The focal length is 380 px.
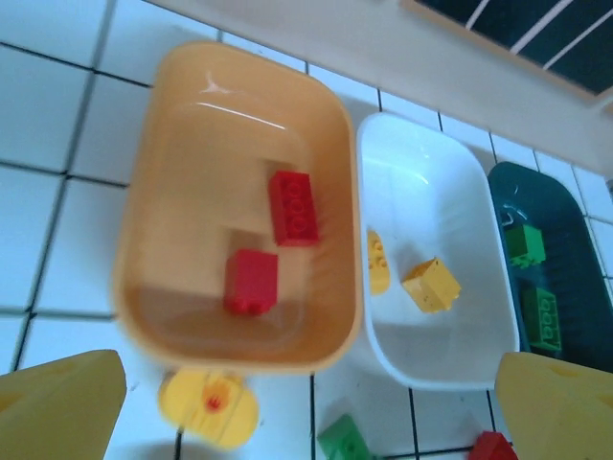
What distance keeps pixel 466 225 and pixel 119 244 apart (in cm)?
33.2

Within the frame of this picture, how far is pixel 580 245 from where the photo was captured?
1.470 ft

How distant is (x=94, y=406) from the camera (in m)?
0.082

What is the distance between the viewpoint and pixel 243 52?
30.2cm

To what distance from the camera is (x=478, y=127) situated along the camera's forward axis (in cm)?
54.1

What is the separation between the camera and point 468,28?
0.393m

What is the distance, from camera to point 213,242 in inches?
11.94

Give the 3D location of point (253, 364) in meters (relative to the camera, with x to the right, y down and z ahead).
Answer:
(-0.030, 0.078, 0.223)

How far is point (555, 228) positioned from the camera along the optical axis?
0.475 m

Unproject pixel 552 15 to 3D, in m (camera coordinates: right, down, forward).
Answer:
(0.252, -0.220, 0.382)

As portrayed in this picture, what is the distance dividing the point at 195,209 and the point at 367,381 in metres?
0.205

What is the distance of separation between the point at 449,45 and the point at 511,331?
303 millimetres

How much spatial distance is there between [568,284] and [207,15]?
50.5 centimetres

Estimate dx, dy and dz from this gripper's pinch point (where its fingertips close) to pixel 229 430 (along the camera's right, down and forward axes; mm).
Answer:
(-49, 90, 142)

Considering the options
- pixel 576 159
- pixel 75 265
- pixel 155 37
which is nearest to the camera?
pixel 75 265

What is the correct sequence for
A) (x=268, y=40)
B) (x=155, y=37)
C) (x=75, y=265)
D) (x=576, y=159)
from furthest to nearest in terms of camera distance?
(x=576, y=159), (x=268, y=40), (x=155, y=37), (x=75, y=265)

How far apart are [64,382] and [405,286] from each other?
1.091ft

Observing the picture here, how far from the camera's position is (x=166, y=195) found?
0.299 m

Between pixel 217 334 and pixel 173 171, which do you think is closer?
pixel 217 334

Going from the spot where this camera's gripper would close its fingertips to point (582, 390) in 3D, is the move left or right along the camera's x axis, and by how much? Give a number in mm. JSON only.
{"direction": "right", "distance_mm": 51}

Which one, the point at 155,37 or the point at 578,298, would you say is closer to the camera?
the point at 155,37

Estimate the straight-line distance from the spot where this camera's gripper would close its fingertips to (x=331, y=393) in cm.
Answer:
23.5

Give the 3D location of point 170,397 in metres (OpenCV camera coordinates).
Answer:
(-0.081, 0.100, 0.228)

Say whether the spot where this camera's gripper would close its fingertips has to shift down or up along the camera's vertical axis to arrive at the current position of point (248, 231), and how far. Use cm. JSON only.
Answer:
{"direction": "up", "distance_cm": 3.5}

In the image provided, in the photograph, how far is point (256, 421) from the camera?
0.245 m

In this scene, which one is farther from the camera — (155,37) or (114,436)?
(155,37)

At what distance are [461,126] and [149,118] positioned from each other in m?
0.429
